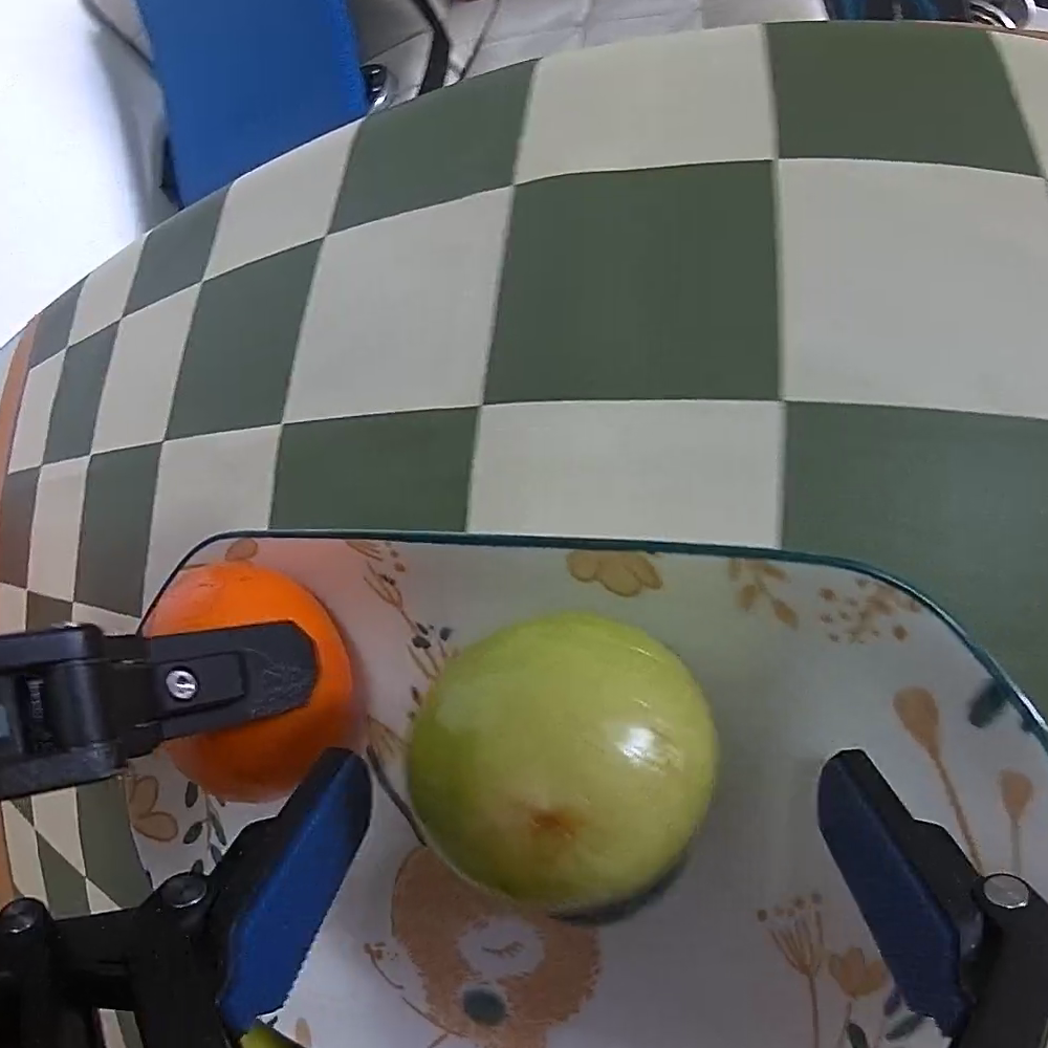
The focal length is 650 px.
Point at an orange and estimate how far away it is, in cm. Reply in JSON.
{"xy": [265, 758], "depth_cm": 13.0}
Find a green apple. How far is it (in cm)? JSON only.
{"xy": [563, 755], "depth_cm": 8.8}
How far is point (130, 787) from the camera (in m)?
0.176
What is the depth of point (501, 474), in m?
0.164
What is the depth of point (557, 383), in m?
0.161
